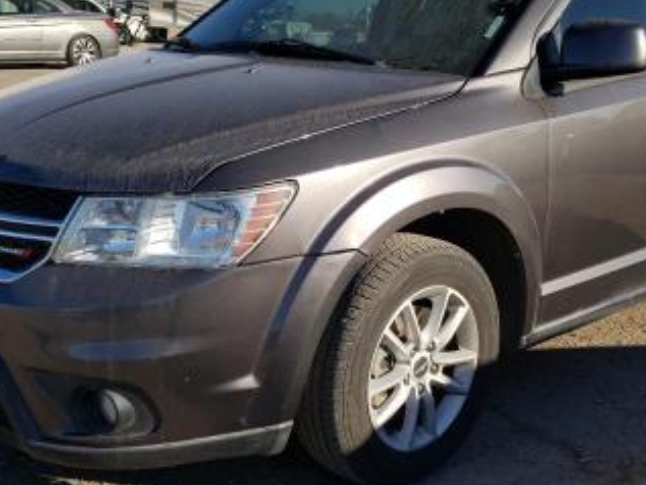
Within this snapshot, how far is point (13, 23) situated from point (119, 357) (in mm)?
16963

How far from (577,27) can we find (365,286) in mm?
1158

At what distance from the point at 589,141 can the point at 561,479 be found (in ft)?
3.67

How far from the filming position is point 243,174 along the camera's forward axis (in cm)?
253

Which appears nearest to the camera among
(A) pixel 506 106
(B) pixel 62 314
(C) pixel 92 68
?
(B) pixel 62 314

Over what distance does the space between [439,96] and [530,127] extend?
0.35 m

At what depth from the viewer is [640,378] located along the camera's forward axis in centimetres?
391

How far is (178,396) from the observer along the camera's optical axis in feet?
8.34

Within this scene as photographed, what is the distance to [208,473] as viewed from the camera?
316 cm

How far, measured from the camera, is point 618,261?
11.8 ft

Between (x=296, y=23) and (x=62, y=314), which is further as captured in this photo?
(x=296, y=23)

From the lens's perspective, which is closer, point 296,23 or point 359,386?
point 359,386

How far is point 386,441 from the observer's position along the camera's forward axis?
116 inches

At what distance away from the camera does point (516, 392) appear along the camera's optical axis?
12.4ft

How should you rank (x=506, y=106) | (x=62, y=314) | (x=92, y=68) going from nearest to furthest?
(x=62, y=314) → (x=506, y=106) → (x=92, y=68)

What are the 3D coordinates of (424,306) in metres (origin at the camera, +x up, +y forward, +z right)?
(-0.19, 3.02, 0.31)

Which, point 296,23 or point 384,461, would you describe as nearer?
point 384,461

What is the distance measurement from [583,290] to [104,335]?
1746mm

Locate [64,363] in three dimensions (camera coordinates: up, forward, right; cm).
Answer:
(-30, 252, -63)

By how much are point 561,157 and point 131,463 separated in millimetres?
1646

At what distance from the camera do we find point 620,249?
3581 millimetres

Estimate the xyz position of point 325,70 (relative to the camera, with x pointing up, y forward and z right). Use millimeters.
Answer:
(559, 3268, 9)

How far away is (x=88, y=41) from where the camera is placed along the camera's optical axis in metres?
18.9
